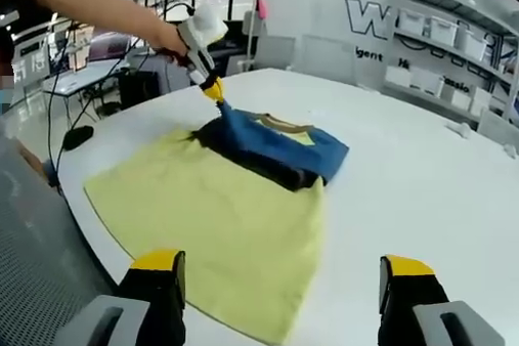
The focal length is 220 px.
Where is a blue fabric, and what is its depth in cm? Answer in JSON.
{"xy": [321, 159], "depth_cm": 34.8}
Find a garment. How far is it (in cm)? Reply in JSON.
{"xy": [249, 233], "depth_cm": 23.9}
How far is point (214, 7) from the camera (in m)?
0.299
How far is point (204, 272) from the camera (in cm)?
18.9
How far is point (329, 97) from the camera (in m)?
0.788
